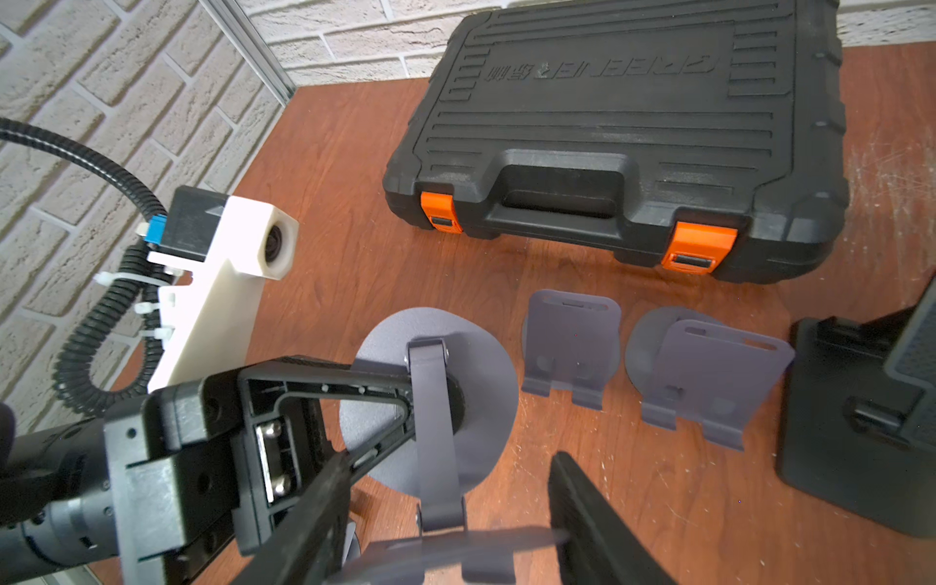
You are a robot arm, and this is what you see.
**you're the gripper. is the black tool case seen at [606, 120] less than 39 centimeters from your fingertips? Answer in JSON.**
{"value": true}

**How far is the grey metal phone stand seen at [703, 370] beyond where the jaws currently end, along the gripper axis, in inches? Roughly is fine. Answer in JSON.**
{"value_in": 4}

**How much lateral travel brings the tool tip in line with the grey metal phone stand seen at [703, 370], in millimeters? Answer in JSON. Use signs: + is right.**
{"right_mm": 156}

